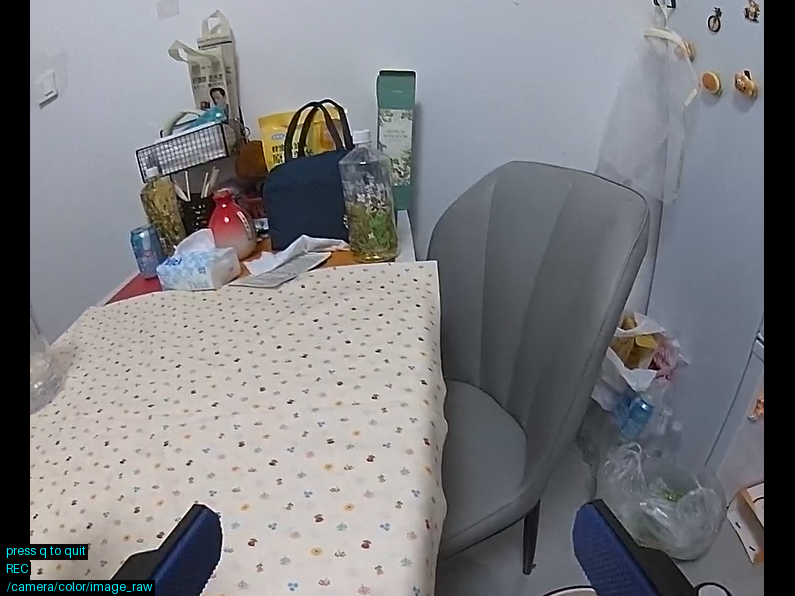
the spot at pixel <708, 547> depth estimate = 77 centimetres
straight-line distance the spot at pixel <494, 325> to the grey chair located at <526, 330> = 8 centimetres
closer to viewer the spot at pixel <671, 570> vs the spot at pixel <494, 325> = The spot at pixel <671, 570>
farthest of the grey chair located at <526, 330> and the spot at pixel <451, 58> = The spot at pixel <451, 58>
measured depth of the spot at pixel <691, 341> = 102 centimetres
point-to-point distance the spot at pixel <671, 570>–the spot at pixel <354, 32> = 119 centimetres
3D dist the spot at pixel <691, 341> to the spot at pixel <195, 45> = 154 centimetres
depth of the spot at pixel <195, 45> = 97 centimetres
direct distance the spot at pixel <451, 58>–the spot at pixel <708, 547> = 137 centimetres
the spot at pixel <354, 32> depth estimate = 98 centimetres
